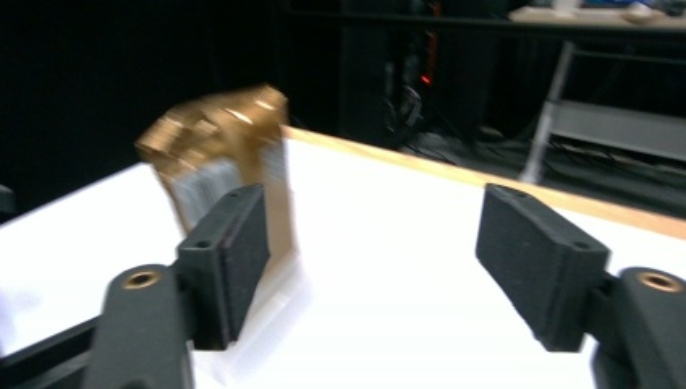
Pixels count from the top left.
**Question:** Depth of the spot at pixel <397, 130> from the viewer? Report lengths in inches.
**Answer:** 77.9 inches.

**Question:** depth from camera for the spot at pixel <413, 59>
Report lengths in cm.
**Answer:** 194.8 centimeters.

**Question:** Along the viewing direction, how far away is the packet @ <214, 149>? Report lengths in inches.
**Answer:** 7.6 inches.

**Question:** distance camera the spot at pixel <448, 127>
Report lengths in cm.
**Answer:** 194.2 centimeters.

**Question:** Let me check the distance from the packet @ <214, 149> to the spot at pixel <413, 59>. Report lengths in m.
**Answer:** 1.960 meters.

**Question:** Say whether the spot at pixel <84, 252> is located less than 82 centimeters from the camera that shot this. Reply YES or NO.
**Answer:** YES.

